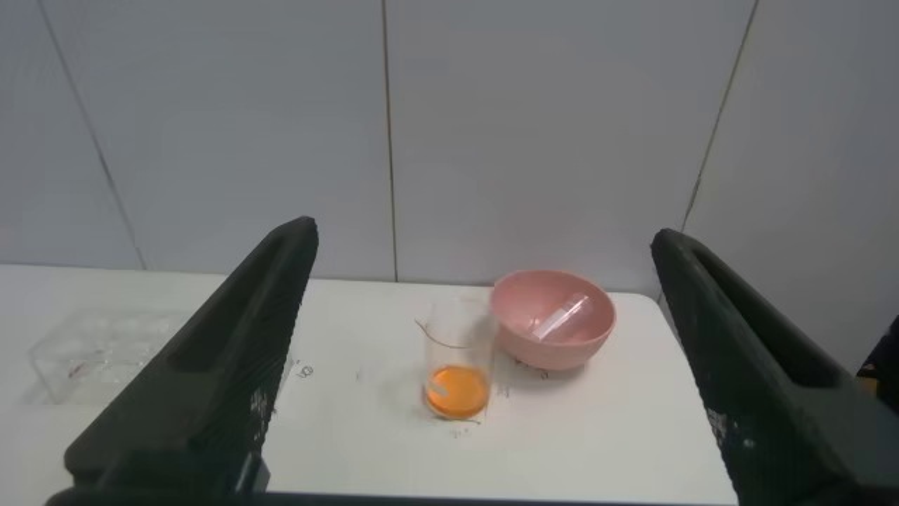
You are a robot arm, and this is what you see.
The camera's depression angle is 32 deg.
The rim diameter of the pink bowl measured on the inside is 0.141 m.
